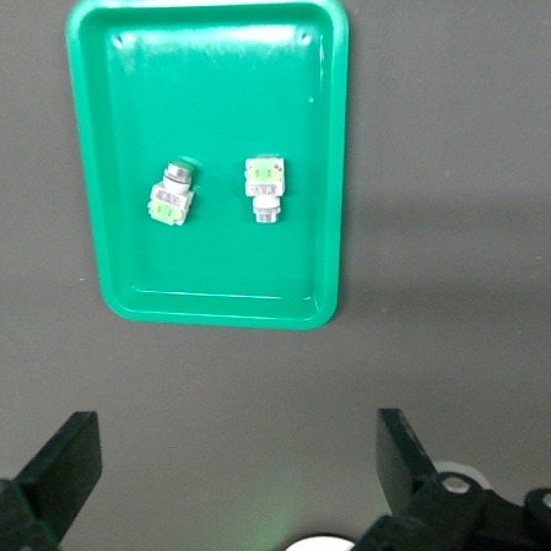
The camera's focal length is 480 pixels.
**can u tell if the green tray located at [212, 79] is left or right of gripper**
Left

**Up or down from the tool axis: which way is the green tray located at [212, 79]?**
Up

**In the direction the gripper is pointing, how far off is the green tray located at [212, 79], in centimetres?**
32.5 centimetres

